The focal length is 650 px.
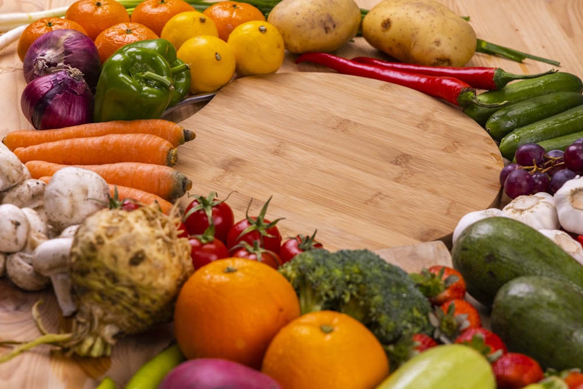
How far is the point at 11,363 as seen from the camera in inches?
61.0

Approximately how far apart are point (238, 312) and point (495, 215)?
1.00 metres

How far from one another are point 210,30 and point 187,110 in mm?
390

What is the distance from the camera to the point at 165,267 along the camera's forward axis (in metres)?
1.44

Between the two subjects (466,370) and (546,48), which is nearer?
(466,370)

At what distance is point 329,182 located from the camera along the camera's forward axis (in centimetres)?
238

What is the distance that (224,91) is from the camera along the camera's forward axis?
2832 mm

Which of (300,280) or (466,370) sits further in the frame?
(300,280)

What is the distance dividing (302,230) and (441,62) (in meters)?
1.36

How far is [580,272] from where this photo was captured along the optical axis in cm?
169

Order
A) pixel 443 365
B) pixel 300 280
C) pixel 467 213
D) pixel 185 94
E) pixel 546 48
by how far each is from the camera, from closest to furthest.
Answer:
pixel 443 365
pixel 300 280
pixel 467 213
pixel 185 94
pixel 546 48

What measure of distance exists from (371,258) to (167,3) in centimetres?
203

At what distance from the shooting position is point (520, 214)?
2037 mm

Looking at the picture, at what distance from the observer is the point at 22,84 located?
289 centimetres

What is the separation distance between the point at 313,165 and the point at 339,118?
0.36m

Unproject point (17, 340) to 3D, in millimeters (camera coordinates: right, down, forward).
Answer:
(-664, 354, 1563)

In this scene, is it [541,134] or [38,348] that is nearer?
[38,348]

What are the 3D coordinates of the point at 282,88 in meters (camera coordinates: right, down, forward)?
(-0.04, -0.47, 2.89)

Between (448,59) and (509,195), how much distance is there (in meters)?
1.02

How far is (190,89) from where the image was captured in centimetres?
286

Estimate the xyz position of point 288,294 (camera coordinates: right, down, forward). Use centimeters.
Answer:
(-1, 22, 143)

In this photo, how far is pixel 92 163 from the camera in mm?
2336

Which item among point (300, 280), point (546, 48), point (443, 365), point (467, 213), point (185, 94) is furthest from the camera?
point (546, 48)
